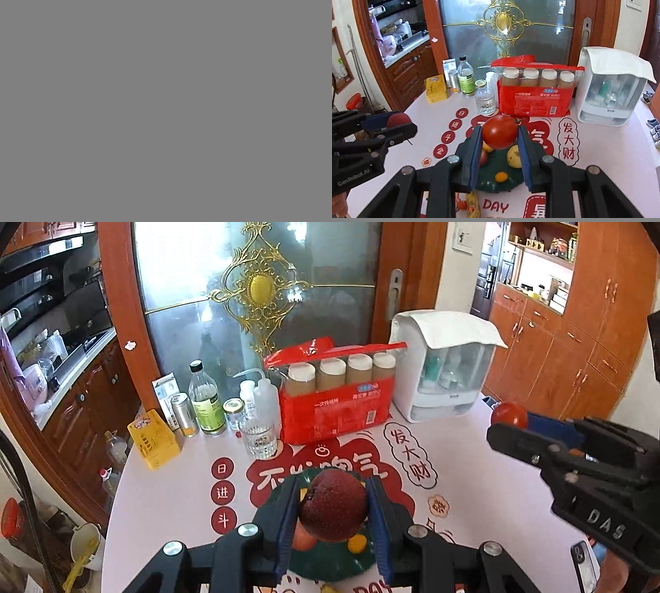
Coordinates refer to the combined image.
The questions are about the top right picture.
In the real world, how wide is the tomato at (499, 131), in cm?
Maybe 2.5 cm.
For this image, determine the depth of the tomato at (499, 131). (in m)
I'd say 0.105 m.
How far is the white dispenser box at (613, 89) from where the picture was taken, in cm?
Close to 44.7 cm.
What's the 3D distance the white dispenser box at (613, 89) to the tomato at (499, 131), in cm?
53.3 cm
